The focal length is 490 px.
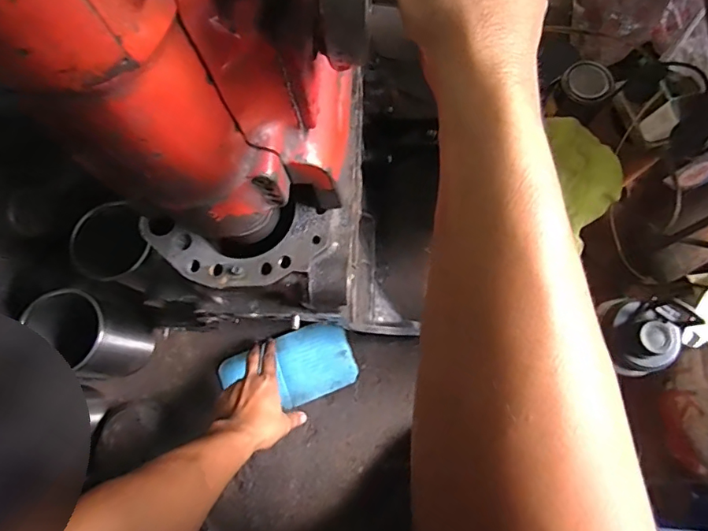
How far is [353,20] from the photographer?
184mm

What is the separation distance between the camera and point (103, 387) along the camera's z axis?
73.1 centimetres

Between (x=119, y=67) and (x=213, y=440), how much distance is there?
0.40 metres

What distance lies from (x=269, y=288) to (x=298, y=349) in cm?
25.5

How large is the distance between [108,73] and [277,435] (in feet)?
1.66

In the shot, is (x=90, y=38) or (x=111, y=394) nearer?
(x=90, y=38)

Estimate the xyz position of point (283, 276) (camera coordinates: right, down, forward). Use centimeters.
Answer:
(-6.5, 0.9, 45.0)

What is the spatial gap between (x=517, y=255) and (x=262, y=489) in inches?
24.62

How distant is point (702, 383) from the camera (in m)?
0.58

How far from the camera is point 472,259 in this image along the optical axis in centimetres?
19.3

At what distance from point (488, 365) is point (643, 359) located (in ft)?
1.20

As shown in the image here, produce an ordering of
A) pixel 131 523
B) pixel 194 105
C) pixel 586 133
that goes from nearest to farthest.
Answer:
pixel 194 105
pixel 131 523
pixel 586 133

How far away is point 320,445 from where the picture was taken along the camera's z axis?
70.4 centimetres

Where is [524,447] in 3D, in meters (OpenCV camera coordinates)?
(0.060, 0.062, 0.176)

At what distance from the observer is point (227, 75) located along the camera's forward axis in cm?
26.4

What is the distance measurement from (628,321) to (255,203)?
37.0 cm

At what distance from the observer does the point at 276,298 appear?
1.647 ft

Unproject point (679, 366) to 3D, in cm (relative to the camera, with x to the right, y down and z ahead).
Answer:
(40.6, 12.4, 61.5)

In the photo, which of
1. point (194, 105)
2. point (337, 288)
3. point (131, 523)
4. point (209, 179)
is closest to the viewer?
point (194, 105)

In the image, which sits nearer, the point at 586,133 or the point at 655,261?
the point at 586,133

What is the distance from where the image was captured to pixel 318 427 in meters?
0.71

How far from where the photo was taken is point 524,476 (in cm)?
17.5

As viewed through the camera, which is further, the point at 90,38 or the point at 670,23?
the point at 670,23
